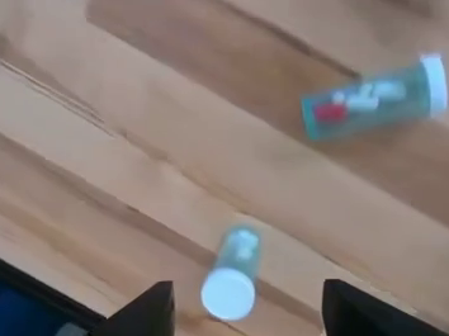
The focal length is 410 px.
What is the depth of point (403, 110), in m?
0.202
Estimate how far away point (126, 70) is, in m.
0.228
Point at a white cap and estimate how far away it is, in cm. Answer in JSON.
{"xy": [228, 289], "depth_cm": 20.1}
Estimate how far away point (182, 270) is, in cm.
27.5
